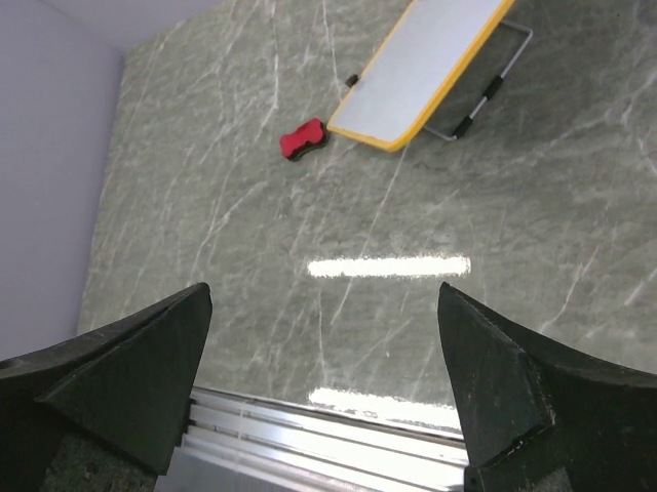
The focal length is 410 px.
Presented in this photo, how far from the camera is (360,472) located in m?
0.46

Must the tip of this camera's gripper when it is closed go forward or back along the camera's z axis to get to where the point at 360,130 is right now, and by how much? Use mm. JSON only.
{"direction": "forward", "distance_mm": 241}

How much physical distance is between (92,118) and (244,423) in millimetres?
750

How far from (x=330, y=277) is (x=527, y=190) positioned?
0.26 metres

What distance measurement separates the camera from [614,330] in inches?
14.29

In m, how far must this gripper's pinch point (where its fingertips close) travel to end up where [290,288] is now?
0.41

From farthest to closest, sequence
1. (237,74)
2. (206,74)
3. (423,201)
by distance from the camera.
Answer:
(206,74) → (237,74) → (423,201)

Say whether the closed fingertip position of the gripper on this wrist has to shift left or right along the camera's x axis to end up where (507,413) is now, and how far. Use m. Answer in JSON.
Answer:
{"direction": "right", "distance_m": 0.043}

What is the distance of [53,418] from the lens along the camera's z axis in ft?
0.22

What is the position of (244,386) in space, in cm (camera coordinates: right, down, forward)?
(-12.9, 20.2, 56.5)

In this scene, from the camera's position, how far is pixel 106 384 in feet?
0.27

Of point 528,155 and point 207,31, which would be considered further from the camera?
point 207,31

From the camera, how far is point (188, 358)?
12.7 centimetres

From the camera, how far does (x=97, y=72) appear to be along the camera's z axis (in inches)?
35.47

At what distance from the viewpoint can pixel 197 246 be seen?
0.67 metres

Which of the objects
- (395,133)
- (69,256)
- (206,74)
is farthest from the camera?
(69,256)

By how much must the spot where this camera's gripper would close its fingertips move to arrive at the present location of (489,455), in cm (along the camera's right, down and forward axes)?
(4.3, 3.3, -5.2)

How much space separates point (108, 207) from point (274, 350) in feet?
1.76

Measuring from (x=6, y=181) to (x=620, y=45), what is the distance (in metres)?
0.97

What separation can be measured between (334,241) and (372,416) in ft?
0.72

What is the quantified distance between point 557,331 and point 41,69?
1015 mm

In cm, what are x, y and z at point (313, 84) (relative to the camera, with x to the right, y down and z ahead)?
(-3.4, -24.2, 60.9)

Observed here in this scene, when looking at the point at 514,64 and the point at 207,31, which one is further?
the point at 207,31

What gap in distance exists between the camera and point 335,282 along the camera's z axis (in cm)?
52.2

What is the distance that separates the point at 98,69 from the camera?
903 mm

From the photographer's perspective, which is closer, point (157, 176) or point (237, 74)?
point (237, 74)

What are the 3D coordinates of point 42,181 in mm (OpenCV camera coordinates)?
(-587, -124, 795)
